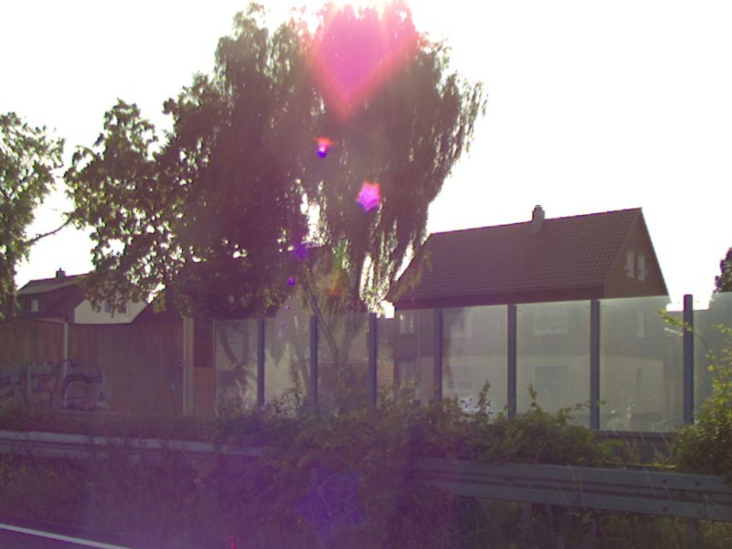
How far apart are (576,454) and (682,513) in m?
1.05

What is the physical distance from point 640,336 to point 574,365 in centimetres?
571

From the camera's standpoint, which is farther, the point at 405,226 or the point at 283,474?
the point at 405,226

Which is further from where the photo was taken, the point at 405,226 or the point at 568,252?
the point at 568,252

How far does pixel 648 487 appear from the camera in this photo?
6.50 metres

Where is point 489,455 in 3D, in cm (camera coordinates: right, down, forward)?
(102, 147, 748)

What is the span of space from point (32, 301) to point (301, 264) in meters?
43.1

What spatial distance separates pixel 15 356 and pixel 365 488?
27164 millimetres

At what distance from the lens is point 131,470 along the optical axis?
31.4ft

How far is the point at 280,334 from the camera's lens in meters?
52.3

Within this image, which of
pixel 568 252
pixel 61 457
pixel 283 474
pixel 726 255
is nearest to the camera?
pixel 283 474

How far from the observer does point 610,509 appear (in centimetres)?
660

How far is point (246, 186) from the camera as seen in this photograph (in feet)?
95.4

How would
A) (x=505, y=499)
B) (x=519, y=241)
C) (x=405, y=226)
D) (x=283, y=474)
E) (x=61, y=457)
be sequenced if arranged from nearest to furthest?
(x=505, y=499), (x=283, y=474), (x=61, y=457), (x=405, y=226), (x=519, y=241)

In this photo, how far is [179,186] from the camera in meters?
29.6

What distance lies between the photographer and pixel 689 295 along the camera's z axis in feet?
64.4

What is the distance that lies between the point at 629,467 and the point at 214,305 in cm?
2464

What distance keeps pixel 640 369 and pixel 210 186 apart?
80.0 ft

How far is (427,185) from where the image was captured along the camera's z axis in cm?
2890

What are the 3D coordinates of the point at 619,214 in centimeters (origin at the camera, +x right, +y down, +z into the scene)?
(1238, -276, 4602)

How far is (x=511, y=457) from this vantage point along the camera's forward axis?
7091mm

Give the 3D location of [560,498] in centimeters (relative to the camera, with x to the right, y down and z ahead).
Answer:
(146, 167, 685)

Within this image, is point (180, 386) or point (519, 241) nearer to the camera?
point (180, 386)
